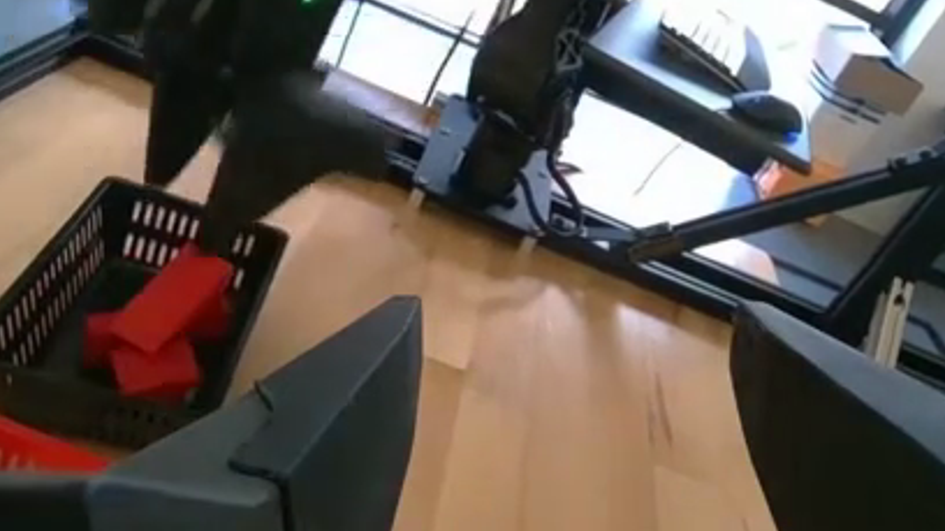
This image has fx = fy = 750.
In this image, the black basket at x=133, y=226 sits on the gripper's left.
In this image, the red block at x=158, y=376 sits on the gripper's left.
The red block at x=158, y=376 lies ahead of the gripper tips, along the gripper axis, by 238 millimeters.
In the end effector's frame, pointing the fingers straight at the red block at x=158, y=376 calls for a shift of 191 millimeters left and 165 millimeters down.
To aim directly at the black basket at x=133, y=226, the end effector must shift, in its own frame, down.
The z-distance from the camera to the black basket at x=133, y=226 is 466 millimeters.
